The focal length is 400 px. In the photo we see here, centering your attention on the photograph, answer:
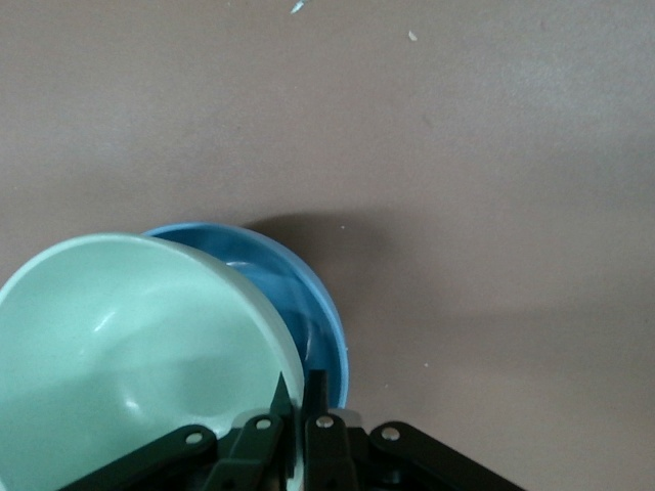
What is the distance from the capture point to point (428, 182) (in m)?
0.200

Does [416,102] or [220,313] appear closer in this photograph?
[220,313]

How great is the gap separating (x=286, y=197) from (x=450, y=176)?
87 millimetres

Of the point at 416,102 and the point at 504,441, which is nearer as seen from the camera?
the point at 416,102

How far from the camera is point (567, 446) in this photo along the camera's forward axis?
21.3cm

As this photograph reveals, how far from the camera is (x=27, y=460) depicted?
14.9 cm

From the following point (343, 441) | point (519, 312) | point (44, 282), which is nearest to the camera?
point (343, 441)

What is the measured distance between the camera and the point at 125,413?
17.4 cm

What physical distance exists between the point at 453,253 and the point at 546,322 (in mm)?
59

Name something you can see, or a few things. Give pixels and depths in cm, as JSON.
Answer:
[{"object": "blue bowl", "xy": [298, 297], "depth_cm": 20.1}, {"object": "green bowl", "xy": [134, 349], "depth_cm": 17.4}]

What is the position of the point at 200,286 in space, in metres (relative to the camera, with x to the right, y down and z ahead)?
(-0.054, 0.017, 0.164)

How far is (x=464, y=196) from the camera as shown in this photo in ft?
0.649

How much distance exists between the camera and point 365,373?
227 mm

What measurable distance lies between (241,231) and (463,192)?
0.111 m

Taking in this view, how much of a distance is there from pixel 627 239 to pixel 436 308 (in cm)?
9.6

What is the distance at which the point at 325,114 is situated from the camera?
0.664 feet

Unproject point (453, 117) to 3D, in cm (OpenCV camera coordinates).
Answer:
(6.0, -6.3, 19.1)

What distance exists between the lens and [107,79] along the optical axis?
0.727 ft
